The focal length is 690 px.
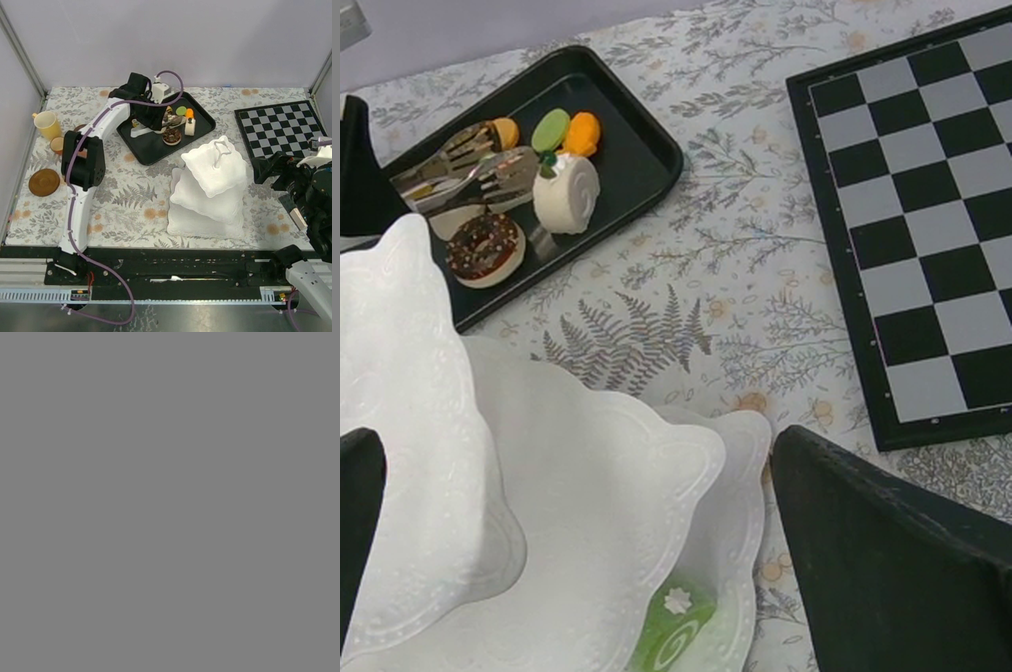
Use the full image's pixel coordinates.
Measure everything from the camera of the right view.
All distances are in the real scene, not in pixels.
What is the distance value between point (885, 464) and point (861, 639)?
0.33 m

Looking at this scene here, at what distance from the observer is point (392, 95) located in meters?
0.76

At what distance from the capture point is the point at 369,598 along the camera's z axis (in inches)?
7.29

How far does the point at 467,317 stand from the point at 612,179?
172 mm

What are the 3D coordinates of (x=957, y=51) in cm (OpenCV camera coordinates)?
(20.1, -20.6, 53.5)

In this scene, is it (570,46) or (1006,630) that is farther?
(570,46)

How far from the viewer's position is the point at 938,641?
0.281 feet

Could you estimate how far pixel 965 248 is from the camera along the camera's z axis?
45.5cm

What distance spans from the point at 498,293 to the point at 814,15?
0.37 metres

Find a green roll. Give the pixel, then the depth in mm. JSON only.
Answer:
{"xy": [669, 623], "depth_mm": 358}

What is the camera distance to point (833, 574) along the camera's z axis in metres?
0.12

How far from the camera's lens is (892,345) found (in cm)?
43.6

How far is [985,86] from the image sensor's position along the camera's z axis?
1.681 ft

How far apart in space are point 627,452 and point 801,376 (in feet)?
0.61

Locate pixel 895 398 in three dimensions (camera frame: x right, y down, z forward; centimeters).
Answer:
(12.6, 3.7, 42.0)

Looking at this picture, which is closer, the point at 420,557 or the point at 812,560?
the point at 812,560

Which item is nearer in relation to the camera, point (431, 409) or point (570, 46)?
point (431, 409)

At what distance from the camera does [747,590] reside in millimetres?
390
